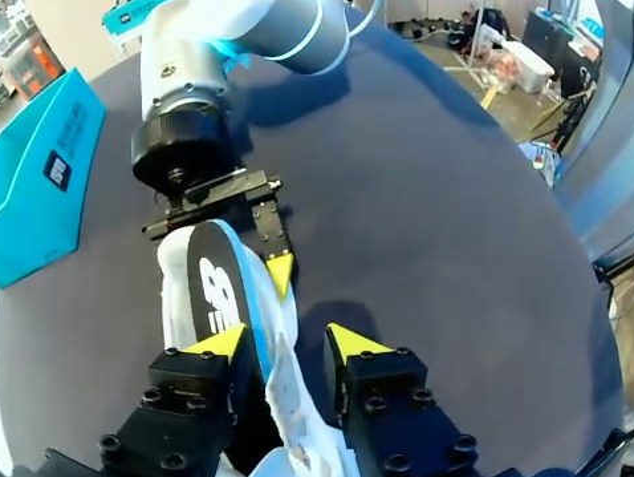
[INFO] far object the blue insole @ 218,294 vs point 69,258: point 69,258
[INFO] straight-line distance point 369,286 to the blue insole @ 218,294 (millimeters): 153
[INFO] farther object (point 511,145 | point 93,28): point 93,28
